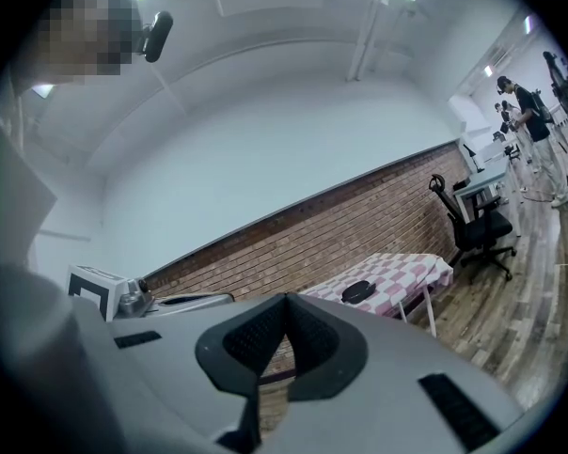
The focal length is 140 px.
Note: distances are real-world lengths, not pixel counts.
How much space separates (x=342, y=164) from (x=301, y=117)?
645mm

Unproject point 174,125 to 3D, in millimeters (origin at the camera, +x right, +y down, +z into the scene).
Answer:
(-1359, -1233, 1275)

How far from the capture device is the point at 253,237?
118.4 centimetres

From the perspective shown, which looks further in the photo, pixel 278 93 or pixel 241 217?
pixel 278 93

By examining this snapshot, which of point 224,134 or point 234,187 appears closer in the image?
point 234,187

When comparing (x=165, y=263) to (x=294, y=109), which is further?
(x=294, y=109)

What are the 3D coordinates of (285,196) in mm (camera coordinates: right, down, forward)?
(10, -232, 1078)

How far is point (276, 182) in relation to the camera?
3.600 feet

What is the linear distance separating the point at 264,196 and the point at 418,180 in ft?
5.58

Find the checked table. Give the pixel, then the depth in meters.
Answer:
[406,267], 0.592 meters

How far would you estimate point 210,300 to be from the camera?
135 millimetres

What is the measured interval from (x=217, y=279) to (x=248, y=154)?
44.13 inches

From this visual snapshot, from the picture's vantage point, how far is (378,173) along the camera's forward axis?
122.3 cm

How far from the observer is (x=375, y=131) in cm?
115.1

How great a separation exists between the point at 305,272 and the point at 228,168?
42.81 inches

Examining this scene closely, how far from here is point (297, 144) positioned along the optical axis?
3.760ft

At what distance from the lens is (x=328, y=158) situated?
111.5 cm

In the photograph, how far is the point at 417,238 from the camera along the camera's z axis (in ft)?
3.60
